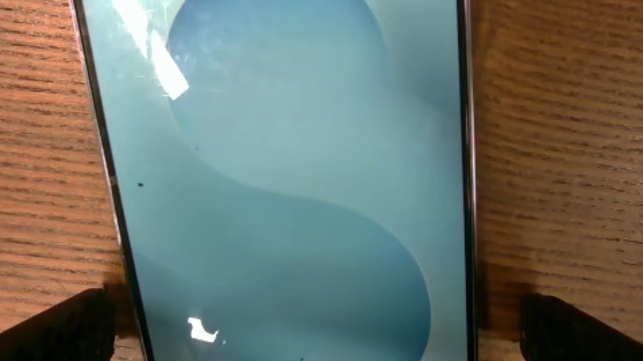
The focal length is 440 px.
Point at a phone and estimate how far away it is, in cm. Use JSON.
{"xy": [273, 25], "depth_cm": 8.3}
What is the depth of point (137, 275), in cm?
9.4
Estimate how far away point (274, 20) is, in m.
0.083
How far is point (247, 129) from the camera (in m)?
0.087
